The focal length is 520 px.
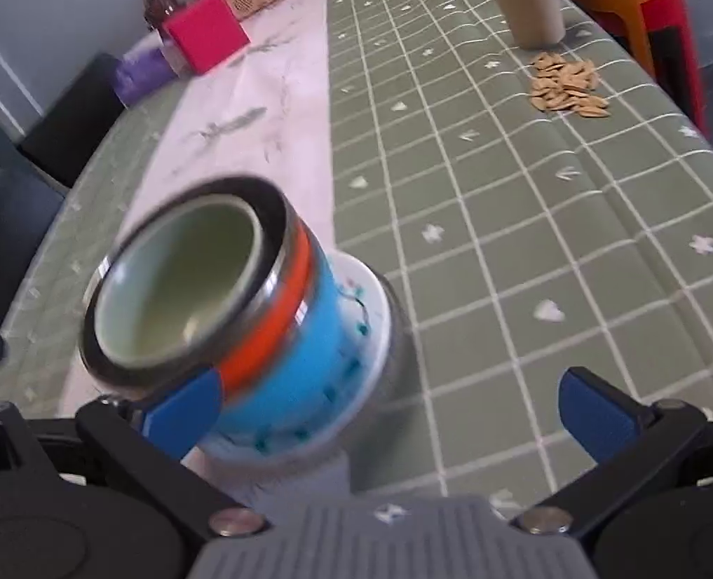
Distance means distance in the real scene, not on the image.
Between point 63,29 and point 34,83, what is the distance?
0.21 m

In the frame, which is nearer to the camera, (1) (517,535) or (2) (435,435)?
(1) (517,535)

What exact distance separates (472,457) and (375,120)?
1.126 feet

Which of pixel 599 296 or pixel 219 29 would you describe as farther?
pixel 219 29

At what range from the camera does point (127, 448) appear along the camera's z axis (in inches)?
3.02

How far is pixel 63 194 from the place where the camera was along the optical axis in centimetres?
82.5

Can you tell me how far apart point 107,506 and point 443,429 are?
0.21 metres

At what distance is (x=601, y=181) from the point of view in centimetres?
30.5

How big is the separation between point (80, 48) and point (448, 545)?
1.51 meters

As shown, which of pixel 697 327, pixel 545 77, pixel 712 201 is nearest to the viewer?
pixel 697 327

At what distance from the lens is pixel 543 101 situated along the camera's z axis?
1.254ft

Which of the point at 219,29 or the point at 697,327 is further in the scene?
the point at 219,29

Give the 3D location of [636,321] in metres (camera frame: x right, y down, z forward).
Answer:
(0.141, 0.018, 0.238)

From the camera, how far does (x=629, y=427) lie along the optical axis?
88 millimetres

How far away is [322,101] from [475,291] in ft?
1.14

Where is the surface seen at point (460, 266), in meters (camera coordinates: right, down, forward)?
(0.064, -0.014, 0.319)

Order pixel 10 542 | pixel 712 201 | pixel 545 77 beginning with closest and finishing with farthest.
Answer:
pixel 10 542 < pixel 712 201 < pixel 545 77

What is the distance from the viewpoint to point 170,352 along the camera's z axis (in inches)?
7.97

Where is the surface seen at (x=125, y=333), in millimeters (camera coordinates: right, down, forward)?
(-113, 23, 239)

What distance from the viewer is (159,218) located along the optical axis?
0.27 metres

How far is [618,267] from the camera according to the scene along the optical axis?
0.862 feet

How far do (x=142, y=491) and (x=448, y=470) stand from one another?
19.6 centimetres

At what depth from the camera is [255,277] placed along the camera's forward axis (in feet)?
0.69
